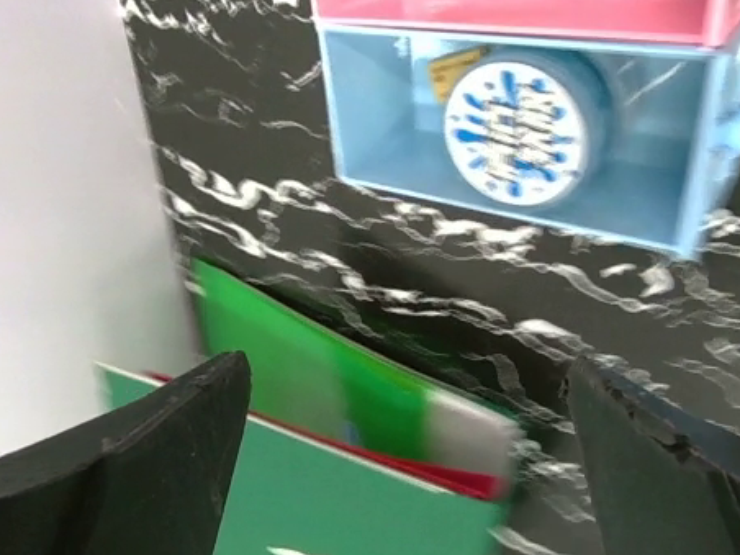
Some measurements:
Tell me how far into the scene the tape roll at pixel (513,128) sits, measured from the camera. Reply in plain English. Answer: The depth of the tape roll at pixel (513,128) is 24.5 cm.
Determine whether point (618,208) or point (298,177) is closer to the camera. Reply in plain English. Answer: Between point (618,208) and point (298,177), the one closer to the camera is point (618,208).
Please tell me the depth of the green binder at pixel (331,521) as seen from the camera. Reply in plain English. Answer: The image puts the green binder at pixel (331,521) at a depth of 42.4 cm.
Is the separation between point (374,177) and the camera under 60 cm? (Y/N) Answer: Y
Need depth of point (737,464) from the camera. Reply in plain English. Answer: In camera coordinates, point (737,464) has a depth of 7.9 cm.
